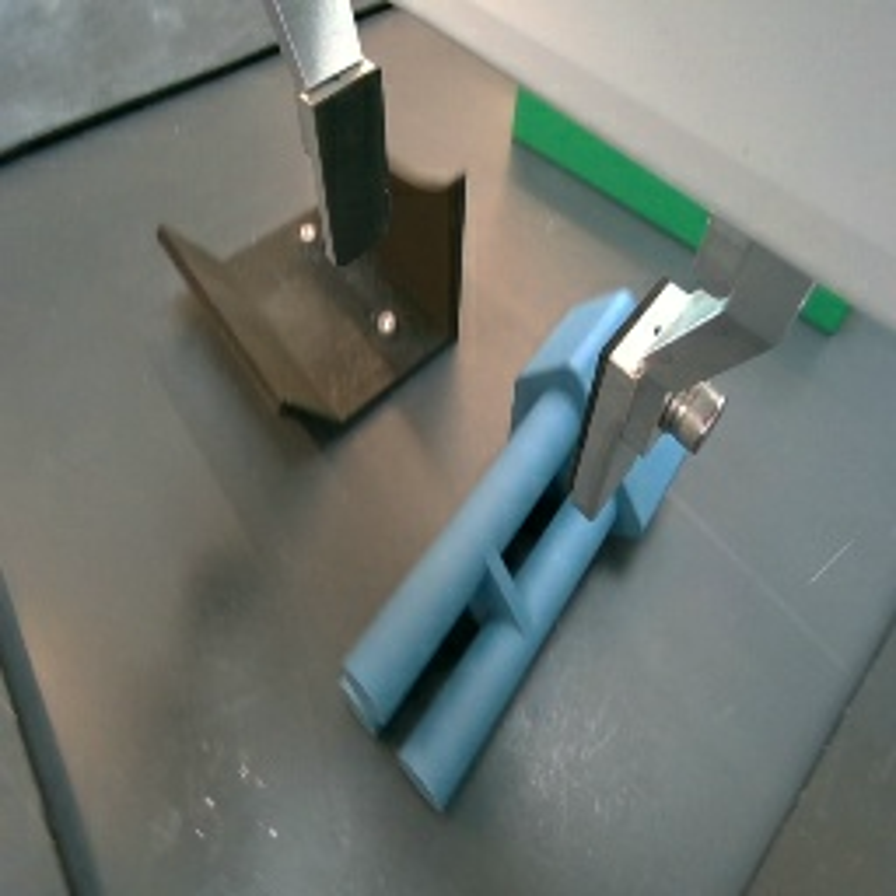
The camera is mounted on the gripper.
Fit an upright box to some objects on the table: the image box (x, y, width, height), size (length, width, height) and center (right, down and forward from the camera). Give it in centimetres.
1. blue plastic double tube: [343, 294, 339, 514], [14.5, 5.9, 6.5], [2.5, 2.5, 20.2] cm

